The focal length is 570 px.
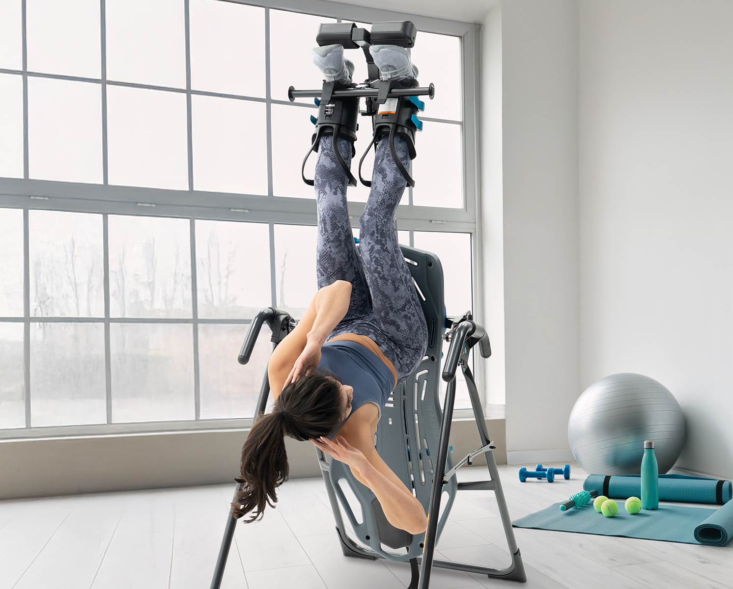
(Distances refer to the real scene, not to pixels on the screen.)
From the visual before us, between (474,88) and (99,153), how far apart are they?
268 cm

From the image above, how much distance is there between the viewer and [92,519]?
2758 mm

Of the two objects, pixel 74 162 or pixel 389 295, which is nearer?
pixel 389 295

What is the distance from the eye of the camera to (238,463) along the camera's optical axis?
3.47m

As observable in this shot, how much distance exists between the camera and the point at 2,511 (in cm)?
289

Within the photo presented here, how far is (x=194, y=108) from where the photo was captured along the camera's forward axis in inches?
148

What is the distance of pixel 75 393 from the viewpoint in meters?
3.42

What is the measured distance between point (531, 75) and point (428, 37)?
83 cm

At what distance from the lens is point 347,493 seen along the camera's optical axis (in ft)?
11.2

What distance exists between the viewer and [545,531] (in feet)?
8.30

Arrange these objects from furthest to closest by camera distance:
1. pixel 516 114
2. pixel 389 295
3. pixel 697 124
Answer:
1. pixel 516 114
2. pixel 697 124
3. pixel 389 295

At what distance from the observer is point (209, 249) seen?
3721 mm

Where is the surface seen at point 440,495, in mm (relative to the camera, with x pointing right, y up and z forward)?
(203, -554, 1575)

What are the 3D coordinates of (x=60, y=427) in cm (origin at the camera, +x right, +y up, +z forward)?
(-179, -78, 335)

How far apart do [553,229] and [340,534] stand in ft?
9.11

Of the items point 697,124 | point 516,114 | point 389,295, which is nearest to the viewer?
point 389,295

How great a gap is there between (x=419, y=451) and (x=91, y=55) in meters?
3.17

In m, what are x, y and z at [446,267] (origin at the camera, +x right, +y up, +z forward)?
(0.60, 0.20, 4.29)

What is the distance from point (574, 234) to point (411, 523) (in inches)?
126

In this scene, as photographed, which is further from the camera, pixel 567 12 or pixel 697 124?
pixel 567 12

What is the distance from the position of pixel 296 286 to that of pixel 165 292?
2.76 ft

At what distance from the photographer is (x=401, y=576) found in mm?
2121
